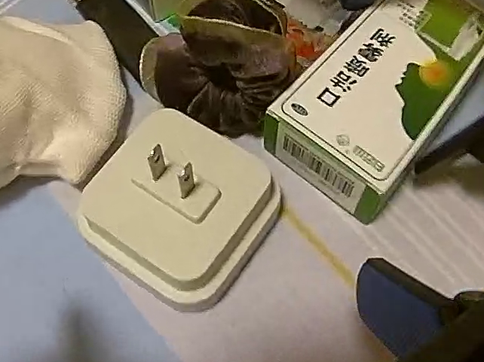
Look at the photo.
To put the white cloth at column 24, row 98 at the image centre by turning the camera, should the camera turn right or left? left
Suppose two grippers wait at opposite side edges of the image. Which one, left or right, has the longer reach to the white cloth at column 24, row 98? right
